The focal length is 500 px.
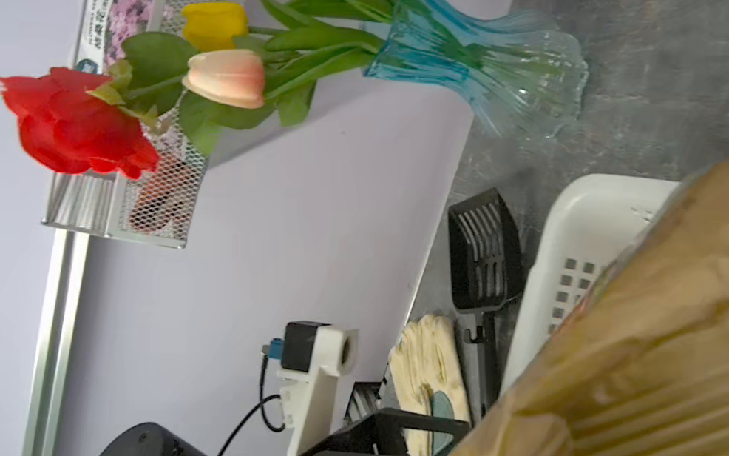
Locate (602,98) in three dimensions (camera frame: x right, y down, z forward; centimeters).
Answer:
(20.2, -10.3, 39.3)

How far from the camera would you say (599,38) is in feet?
1.332

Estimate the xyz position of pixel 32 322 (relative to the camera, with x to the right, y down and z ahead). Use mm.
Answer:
(-352, 98, 634)

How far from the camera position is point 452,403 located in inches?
20.83

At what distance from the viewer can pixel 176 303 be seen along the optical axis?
65.8 centimetres

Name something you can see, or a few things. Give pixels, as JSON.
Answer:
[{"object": "gold foil", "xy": [719, 332]}]

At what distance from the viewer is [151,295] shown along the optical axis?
64.7cm

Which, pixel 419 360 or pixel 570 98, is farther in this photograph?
pixel 419 360

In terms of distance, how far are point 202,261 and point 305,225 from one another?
12.4 cm

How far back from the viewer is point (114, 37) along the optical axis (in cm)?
49.5

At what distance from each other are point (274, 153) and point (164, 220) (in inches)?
6.63

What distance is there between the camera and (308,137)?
2.035ft

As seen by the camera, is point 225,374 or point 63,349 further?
point 225,374

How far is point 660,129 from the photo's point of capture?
33.5cm

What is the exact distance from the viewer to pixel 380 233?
685mm

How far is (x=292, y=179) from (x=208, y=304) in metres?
0.180

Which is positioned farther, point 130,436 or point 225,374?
point 225,374

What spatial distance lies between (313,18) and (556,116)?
0.212 m
